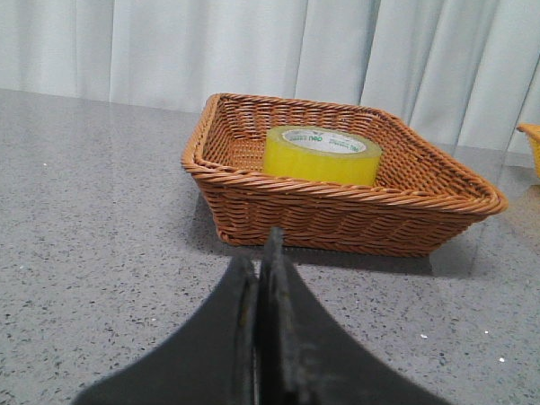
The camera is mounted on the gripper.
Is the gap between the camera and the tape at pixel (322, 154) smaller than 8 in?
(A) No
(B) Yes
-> A
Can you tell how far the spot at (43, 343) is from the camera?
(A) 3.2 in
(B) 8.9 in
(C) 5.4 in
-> B
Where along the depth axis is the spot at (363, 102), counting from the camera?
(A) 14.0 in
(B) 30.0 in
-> B
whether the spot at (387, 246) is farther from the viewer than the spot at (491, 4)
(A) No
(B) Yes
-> A
